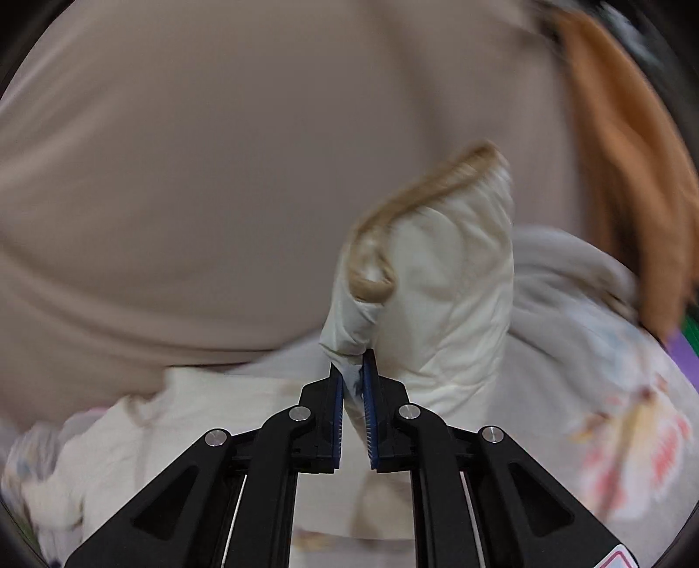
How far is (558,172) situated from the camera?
26.9 cm

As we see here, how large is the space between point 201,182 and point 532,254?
15.14 inches

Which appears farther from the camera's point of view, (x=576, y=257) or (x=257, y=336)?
(x=257, y=336)

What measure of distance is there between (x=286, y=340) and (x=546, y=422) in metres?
0.359

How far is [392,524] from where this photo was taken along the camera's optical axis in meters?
0.178

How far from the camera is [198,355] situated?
14.27 inches

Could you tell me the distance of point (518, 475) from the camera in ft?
0.156

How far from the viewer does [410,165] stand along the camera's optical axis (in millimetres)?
311

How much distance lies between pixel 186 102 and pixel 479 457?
34.8 centimetres

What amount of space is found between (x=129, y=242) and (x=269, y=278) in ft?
0.621

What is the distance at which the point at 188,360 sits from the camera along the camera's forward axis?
359 millimetres

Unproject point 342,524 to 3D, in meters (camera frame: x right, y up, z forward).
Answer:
(-0.009, -0.223, 0.191)

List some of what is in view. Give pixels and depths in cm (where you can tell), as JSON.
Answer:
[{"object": "grey cloth", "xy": [568, 271], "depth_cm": 25.6}, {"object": "orange cloth", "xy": [624, 153]}]

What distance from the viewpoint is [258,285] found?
1.086 ft

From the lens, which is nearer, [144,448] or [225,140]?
[225,140]

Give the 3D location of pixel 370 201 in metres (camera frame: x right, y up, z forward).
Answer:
(0.023, 0.114, 0.323)

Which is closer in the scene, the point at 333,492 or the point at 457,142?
the point at 333,492

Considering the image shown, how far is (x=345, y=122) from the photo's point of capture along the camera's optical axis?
263mm
